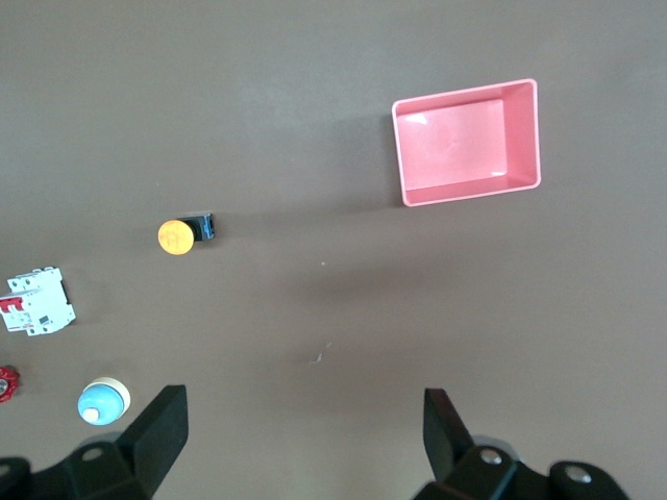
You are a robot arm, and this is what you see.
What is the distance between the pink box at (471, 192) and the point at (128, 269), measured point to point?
around 0.443m
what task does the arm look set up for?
probably sorting small parts into a bin
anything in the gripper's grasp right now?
no, fingers are open and empty
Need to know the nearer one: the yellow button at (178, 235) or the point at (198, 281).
the yellow button at (178, 235)
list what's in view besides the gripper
pink bin, yellow push button, white breaker-like module, blue-domed part, red knob-like part
